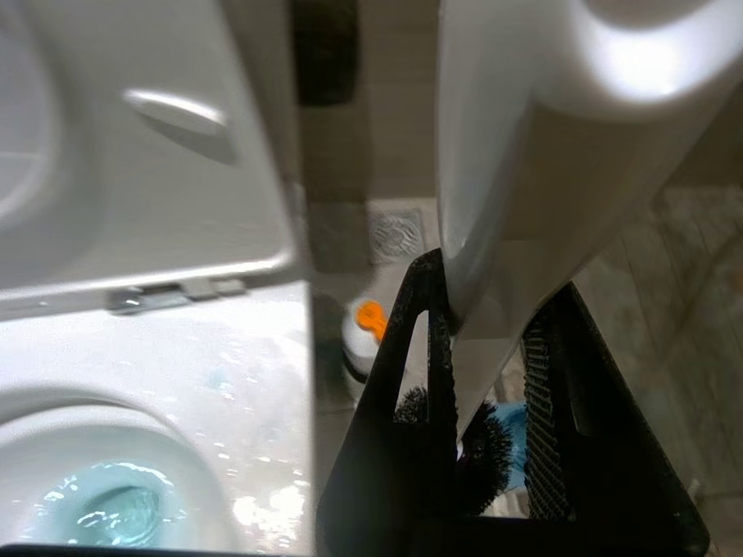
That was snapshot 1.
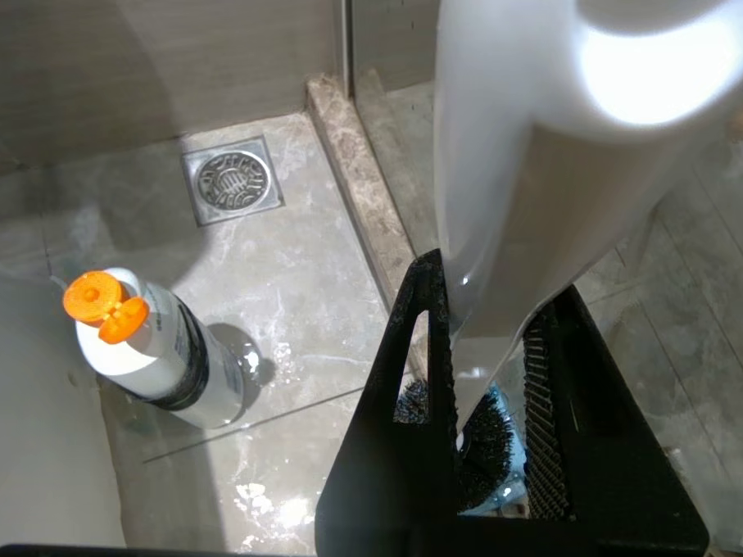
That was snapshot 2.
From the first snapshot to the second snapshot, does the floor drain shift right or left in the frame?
left
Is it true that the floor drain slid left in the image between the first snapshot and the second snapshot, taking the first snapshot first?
yes
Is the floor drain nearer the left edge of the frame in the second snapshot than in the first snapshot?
yes
